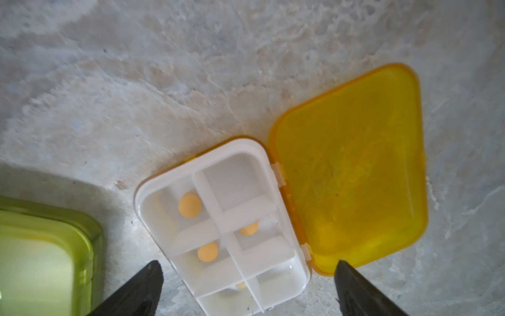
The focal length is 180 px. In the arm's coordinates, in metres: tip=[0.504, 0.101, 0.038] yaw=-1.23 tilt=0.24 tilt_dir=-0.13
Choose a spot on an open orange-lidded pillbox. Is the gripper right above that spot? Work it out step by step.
Open orange-lidded pillbox: at (218, 227)
Going straight down, the gripper lands at: (242, 246)
Error right in the image ~ -0.015 m
Error up in the image ~ 0.014 m
Image right, in the arm's axes = (cos(yaw), sin(yaw)) = (cos(-1.23), sin(-1.23)) = (0.334, -0.942)
Image up, in the arm's axes = (-sin(yaw), cos(yaw)) = (0.942, 0.334)
Move = error right * image right + error up * image up = -0.015 * (0.334, -0.942) + 0.014 * (0.942, 0.334) = (0.008, 0.019) m
New position = tip + move = (0.504, 0.101) + (0.008, 0.019) = (0.512, 0.120) m
Distance to move = sqrt(0.008**2 + 0.019**2) = 0.021 m
Lined up (within 0.02 m)? 0.021 >= 0.02, so no
